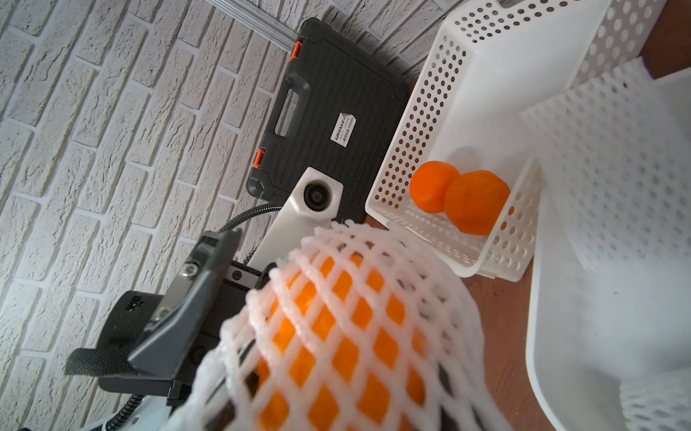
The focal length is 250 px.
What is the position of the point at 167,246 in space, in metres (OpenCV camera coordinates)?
(-0.399, 0.065, 0.545)

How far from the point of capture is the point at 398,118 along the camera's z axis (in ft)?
1.933

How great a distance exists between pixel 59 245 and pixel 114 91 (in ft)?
1.007

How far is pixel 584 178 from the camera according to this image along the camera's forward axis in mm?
197

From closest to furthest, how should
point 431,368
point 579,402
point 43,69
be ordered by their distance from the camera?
point 431,368, point 579,402, point 43,69

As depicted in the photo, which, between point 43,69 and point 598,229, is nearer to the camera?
point 598,229

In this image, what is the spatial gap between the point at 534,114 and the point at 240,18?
663 mm

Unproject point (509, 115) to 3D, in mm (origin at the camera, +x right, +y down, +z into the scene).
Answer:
(224, -129, 347)

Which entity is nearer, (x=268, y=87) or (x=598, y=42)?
(x=598, y=42)

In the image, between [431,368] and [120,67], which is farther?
[120,67]

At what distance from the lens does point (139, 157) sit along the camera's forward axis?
0.514 m

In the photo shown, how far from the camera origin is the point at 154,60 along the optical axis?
51.8 cm

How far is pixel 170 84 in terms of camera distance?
53.2cm

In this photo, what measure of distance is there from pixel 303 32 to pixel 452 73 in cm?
31.0

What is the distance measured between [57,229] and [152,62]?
0.369m

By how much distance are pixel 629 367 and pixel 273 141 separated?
53.8 centimetres

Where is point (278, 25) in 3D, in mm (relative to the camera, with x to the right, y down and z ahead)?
(-168, -447, 612)

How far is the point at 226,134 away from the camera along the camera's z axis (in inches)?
22.99

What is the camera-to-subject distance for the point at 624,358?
0.655 ft

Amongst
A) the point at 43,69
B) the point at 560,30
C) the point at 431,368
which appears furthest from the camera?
the point at 43,69

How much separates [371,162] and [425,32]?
26.6 centimetres

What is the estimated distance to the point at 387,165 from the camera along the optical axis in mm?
455

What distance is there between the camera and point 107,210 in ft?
1.630
